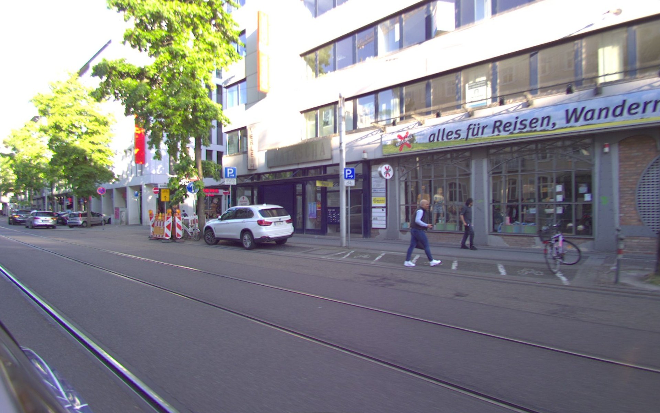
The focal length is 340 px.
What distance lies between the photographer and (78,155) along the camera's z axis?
101 feet

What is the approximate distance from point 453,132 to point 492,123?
4.48ft

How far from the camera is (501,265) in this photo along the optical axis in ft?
28.8

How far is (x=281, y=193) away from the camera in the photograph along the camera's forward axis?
2053 centimetres

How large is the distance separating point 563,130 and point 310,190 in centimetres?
1188

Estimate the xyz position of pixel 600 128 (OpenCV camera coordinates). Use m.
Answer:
(8.23, -2.22, 10.24)

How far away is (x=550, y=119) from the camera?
10960mm

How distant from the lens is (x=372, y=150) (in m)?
15.5

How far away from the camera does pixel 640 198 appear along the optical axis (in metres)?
10.1

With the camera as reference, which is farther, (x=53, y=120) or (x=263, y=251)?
(x=53, y=120)

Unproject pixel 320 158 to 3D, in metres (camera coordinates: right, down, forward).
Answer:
(-0.22, -2.33, 17.52)

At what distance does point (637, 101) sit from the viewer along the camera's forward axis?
9.68 metres

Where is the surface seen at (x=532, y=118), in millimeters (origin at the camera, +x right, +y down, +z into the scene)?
(6938, -2791, 11426)

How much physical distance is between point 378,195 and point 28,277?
1252cm

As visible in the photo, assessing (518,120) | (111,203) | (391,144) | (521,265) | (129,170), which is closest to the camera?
(521,265)

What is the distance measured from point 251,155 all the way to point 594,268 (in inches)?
697

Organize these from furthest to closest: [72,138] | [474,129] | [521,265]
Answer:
[72,138] > [474,129] > [521,265]

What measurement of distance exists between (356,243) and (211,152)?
85.1 ft

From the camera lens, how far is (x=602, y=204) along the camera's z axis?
10.6 meters

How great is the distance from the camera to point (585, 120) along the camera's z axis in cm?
1043

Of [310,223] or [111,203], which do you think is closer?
[310,223]

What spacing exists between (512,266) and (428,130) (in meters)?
6.77

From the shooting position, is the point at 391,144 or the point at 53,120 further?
the point at 53,120
